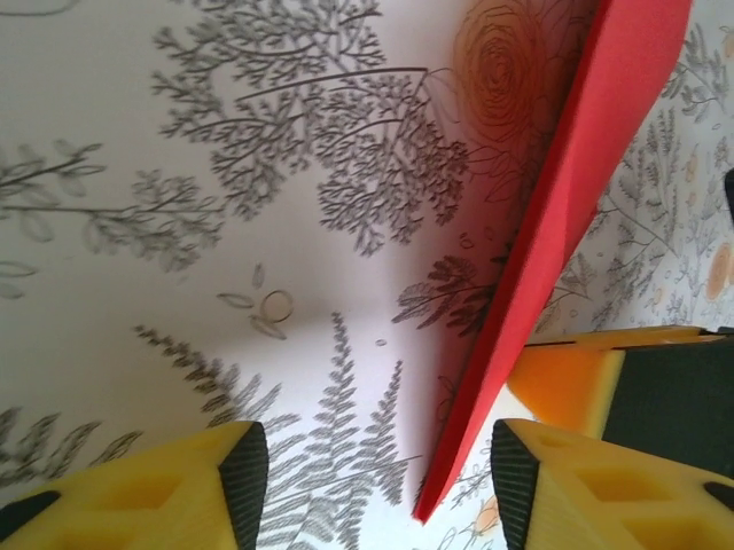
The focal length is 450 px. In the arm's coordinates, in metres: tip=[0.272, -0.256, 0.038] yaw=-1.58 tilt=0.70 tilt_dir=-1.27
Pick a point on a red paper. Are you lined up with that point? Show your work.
Red paper: at (635, 34)
Where the gripper would land, going straight down: (319, 395)
Gap right in the image ≈ 0.123 m
Gap up in the image ≈ 0.096 m
Image right, in the arm's axes = (cos(yaw), sin(yaw)) = (cos(-1.58), sin(-1.58)) = (-0.009, -1.000)
Image up, in the arm's axes = (-sin(yaw), cos(yaw)) = (1.000, -0.009)
Move = gap right × image right + gap up × image up = 0.123 × (-0.009, -1.000) + 0.096 × (1.000, -0.009) = (0.095, -0.124) m
New position = tip + move = (0.272, -0.256) + (0.095, -0.124) = (0.367, -0.380) m
Distance to move = √(0.095² + (-0.124)²) = 0.156 m
Lined up (within 0.02 m)? 0.156 ≥ 0.02, so no
